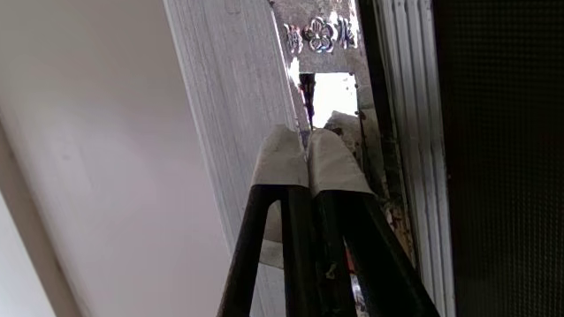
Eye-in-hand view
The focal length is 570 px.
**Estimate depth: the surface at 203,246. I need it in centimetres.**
53.1 centimetres.

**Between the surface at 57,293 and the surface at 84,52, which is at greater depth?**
The surface at 57,293.

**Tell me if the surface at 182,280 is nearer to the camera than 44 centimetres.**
No.

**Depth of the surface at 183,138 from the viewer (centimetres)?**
47.1 centimetres.

